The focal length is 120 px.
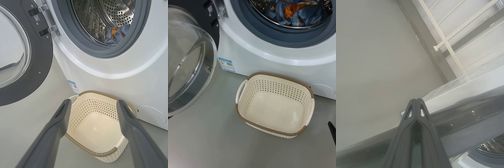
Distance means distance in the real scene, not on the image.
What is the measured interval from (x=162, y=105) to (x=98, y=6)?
50.5 centimetres

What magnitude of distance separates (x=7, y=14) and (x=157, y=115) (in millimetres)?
570

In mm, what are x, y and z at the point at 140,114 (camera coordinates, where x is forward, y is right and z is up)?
(395, 201, -108)

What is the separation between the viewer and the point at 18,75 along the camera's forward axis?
45.0 centimetres

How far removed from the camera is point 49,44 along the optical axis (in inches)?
18.05

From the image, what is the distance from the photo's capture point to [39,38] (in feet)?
1.412

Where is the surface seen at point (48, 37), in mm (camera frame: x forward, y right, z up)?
(445, -137, 181)

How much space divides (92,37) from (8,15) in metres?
0.284

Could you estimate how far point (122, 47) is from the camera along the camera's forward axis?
0.985ft

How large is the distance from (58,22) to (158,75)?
1.253 feet

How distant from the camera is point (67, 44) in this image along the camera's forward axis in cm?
47.0

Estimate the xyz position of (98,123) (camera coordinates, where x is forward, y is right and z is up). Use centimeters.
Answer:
(51.5, 6.5, -18.0)

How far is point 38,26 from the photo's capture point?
0.414 metres

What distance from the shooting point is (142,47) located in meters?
0.264

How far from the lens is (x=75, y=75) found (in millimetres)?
556

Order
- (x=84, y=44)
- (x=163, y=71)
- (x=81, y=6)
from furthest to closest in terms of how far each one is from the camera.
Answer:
1. (x=81, y=6)
2. (x=84, y=44)
3. (x=163, y=71)

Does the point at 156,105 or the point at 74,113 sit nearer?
the point at 156,105

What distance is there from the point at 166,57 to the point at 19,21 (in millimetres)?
442

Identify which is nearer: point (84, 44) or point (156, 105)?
point (156, 105)

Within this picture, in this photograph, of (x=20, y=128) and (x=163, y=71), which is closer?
(x=163, y=71)

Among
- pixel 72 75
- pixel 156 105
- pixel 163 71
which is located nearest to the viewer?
pixel 163 71

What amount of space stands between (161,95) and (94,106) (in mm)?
306

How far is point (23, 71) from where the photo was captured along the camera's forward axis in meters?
0.452
